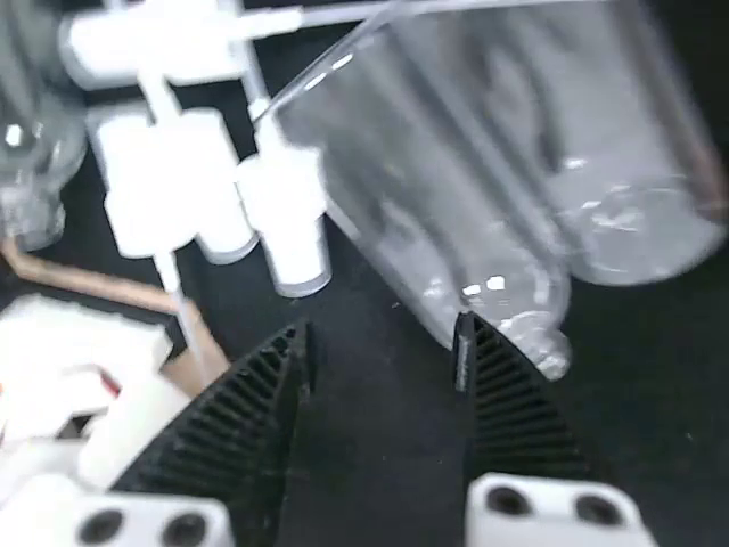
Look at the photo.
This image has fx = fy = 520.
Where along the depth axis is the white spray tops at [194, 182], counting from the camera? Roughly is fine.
0.16 m
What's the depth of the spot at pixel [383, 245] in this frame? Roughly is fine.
0.17 m
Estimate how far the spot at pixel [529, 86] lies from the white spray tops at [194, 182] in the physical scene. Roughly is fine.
0.10 m
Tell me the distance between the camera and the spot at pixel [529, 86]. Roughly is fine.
0.15 m
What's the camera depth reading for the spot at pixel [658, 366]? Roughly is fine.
0.19 m
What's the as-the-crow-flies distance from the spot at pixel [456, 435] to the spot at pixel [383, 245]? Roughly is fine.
0.09 m
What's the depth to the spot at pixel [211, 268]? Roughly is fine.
0.18 m
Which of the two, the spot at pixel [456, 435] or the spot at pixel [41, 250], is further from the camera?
The spot at pixel [456, 435]
